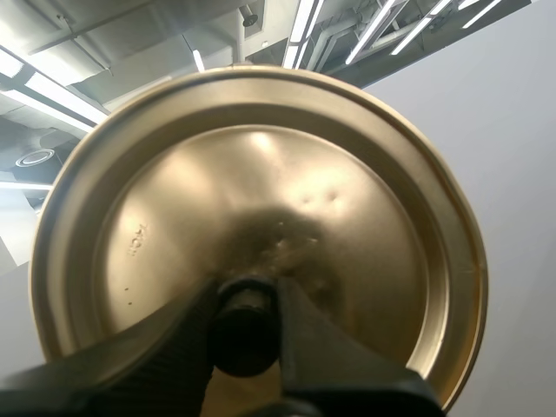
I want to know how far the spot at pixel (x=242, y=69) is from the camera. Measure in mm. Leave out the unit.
145
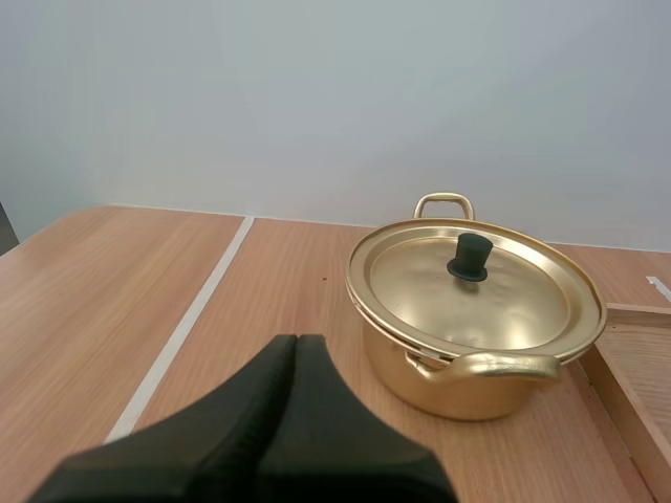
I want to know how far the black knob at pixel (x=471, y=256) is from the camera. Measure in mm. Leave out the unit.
268
